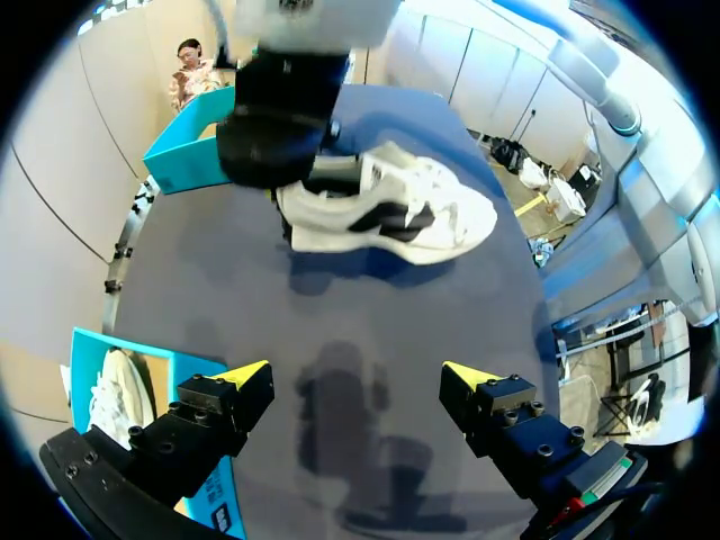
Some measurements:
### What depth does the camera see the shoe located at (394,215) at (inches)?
9.7 inches

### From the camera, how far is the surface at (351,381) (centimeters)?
33.2 centimeters

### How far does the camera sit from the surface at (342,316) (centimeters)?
37.5 centimeters

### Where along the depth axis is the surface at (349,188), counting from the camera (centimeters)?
25.1 centimeters

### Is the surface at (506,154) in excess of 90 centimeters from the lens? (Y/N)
Y

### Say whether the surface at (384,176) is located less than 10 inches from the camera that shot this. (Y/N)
Y

